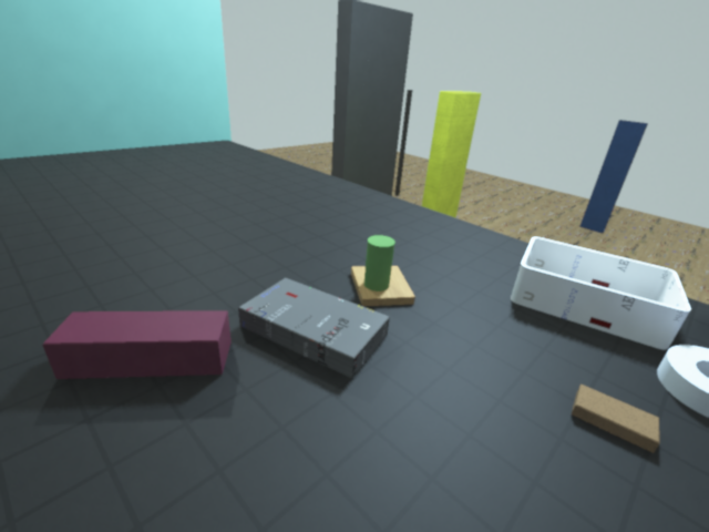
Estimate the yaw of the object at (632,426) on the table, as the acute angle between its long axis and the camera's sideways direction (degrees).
36
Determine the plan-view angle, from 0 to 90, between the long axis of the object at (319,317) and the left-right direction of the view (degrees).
30
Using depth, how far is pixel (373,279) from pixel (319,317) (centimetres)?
8
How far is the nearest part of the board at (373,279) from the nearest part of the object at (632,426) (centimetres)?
16
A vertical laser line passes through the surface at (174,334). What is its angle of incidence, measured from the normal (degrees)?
0
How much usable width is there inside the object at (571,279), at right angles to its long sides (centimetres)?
9
